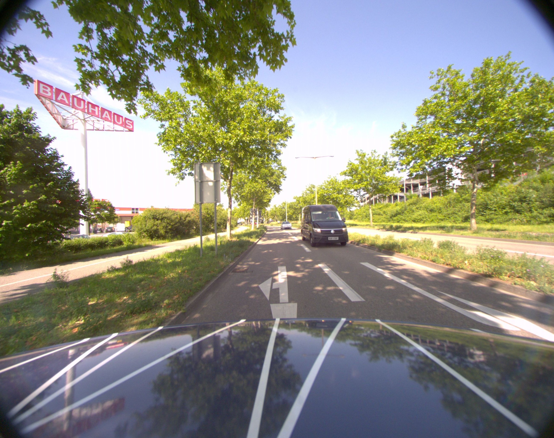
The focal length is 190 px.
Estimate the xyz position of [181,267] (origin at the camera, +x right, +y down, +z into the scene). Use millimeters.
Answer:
(-3568, 1702, 7193)

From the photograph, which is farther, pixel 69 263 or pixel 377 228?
pixel 377 228

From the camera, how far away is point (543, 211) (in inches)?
748

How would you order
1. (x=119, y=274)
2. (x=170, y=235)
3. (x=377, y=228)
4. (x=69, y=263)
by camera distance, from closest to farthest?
(x=119, y=274), (x=69, y=263), (x=170, y=235), (x=377, y=228)

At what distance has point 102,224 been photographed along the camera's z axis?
71.0m

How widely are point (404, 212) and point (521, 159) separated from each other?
30.2m

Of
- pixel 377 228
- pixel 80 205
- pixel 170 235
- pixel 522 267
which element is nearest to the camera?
pixel 522 267

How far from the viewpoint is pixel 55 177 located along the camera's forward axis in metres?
7.99

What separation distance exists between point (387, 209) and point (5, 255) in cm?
6411

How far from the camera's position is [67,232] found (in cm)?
869

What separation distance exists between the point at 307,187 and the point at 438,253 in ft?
184

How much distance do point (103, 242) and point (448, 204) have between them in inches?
1835

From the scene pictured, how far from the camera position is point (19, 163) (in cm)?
744

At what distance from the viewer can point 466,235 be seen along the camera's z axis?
1326cm

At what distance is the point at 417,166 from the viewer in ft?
47.3

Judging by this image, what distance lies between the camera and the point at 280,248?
12226 mm

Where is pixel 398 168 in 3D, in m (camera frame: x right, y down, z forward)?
(11.43, -4.97, 18.40)

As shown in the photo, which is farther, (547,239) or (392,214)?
(392,214)

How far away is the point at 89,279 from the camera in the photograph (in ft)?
20.5

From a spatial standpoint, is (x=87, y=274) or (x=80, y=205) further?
(x=80, y=205)

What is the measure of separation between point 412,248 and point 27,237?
49.9ft

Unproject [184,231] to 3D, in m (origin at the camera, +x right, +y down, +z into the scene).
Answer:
(-10.42, 1.18, 21.68)

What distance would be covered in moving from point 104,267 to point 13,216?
344 cm
